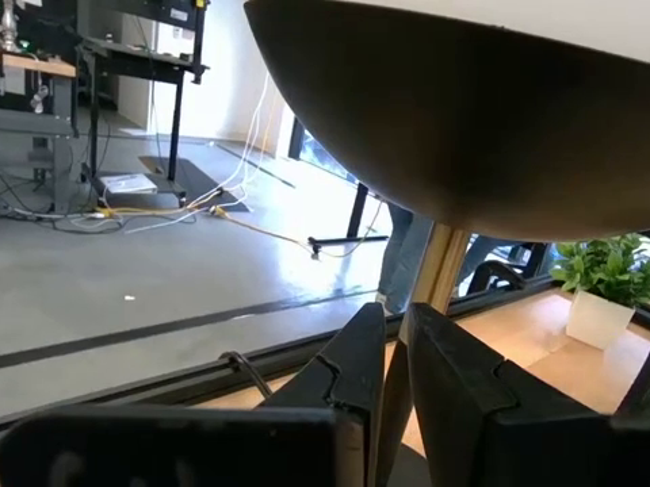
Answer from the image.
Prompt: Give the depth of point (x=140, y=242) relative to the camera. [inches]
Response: Roughly 103.0 inches.

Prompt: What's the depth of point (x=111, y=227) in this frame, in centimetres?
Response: Roughly 273.2 centimetres.

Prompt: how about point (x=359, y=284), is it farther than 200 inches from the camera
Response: Nope.

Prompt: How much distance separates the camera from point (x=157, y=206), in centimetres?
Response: Roughly 314.1 centimetres.

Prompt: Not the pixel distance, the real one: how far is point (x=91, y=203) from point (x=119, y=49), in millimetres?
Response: Roughly 994 millimetres.

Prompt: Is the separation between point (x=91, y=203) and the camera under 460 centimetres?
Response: Yep.

